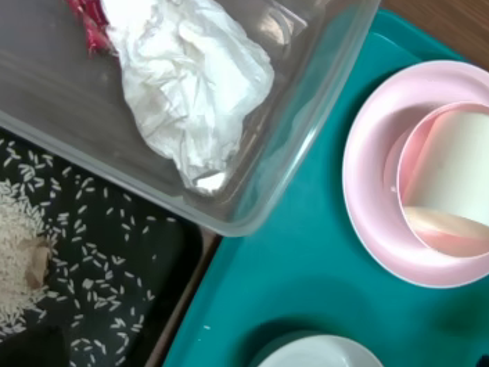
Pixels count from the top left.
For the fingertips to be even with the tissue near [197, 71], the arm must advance 22.9 centimeters.
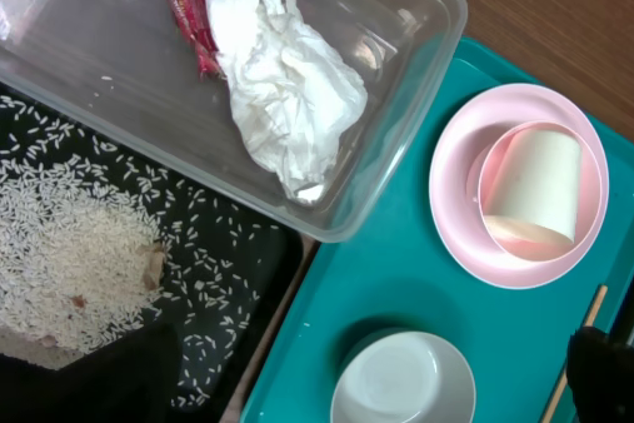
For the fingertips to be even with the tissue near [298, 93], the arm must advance 23.0 centimeters.
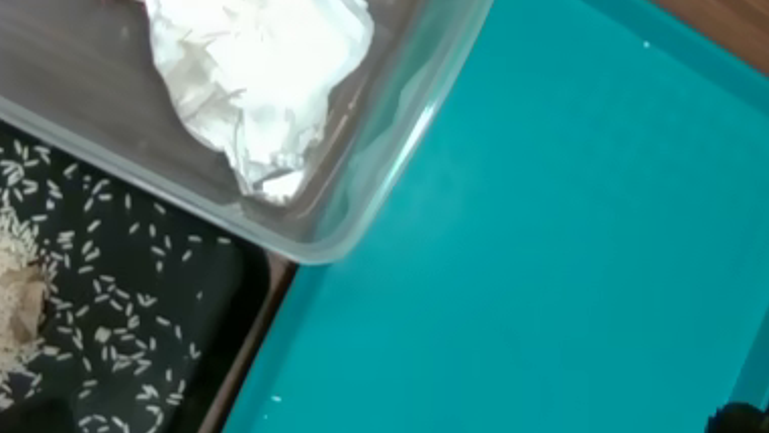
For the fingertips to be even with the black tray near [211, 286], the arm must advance 21.0 centimeters.
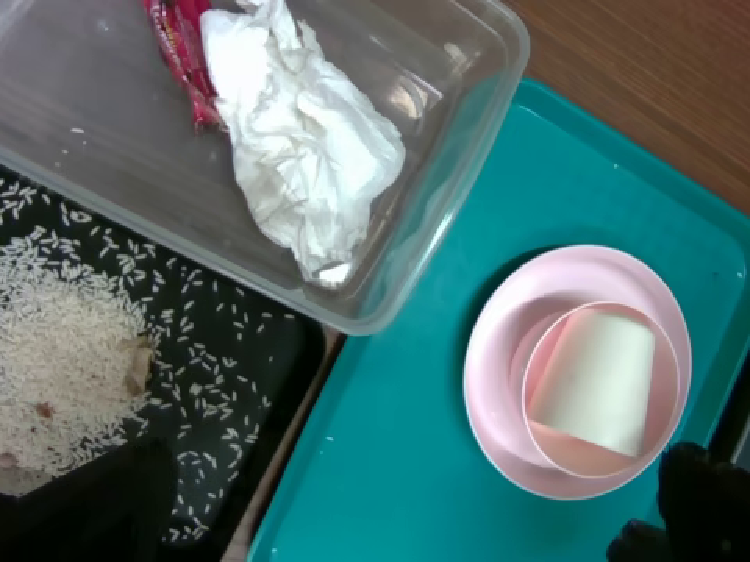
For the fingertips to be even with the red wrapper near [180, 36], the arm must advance 23.3 centimeters.
